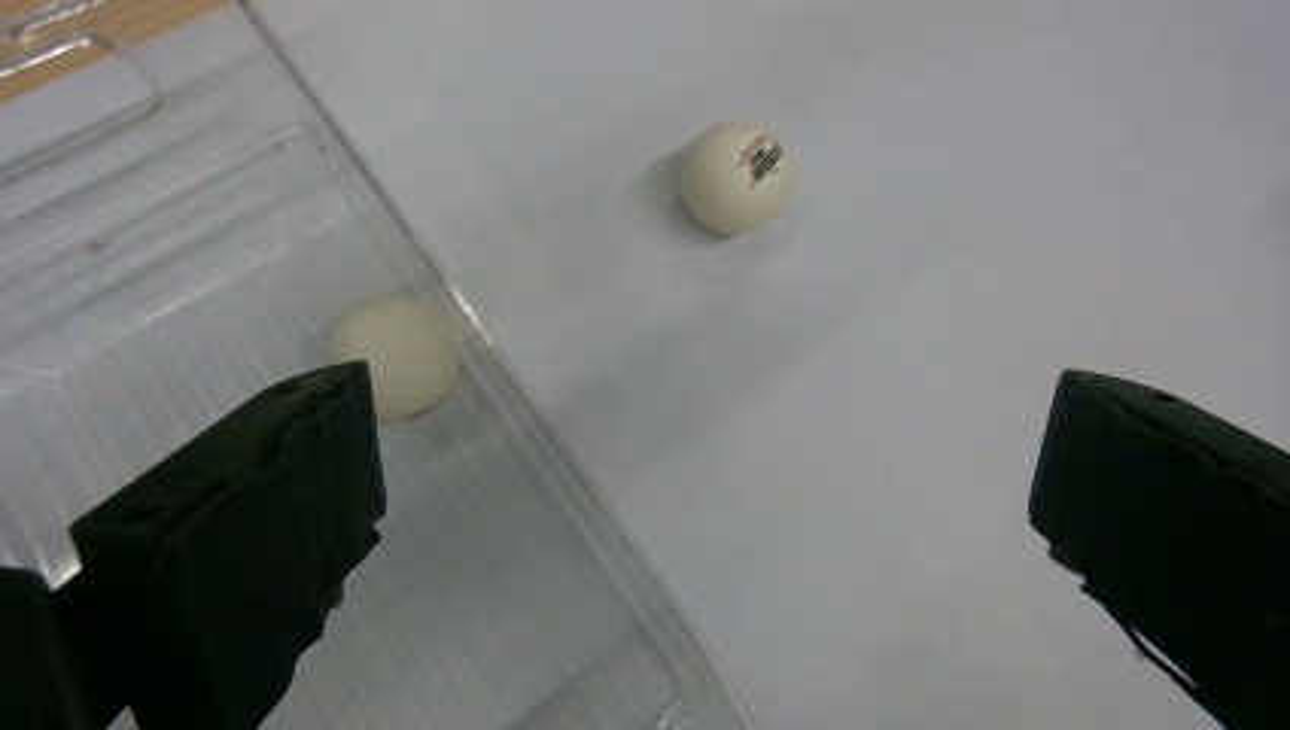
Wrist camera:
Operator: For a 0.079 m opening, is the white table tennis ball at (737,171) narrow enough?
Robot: Yes
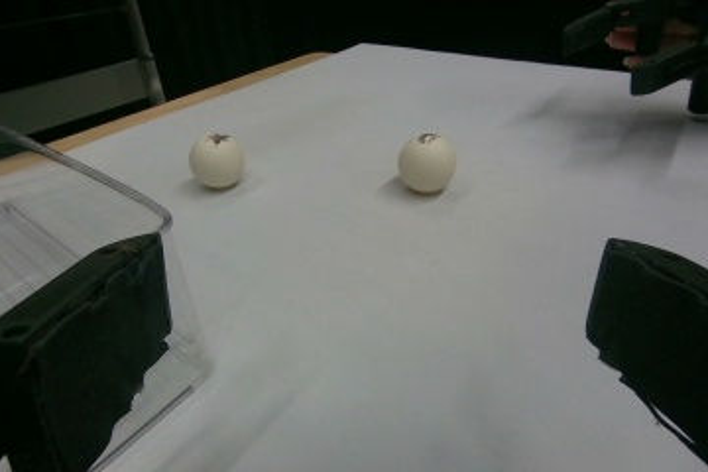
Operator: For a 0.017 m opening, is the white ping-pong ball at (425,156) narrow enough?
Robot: No
